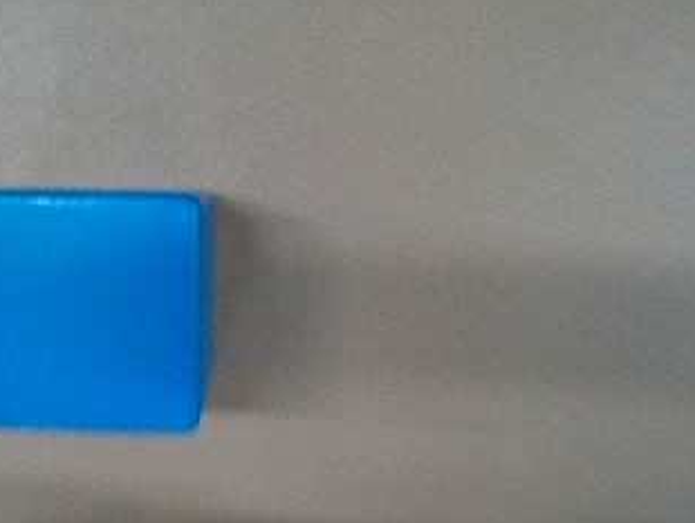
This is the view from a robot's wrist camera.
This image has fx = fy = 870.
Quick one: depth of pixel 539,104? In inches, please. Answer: Approx. 8.9 in.
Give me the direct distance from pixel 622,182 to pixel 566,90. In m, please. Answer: Approx. 0.027 m.
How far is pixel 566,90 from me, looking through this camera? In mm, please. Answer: Approx. 225 mm.
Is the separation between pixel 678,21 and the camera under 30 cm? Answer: Yes.
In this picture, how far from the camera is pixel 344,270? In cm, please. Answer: Approx. 22.4 cm.
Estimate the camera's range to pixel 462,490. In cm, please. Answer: Approx. 23.3 cm.
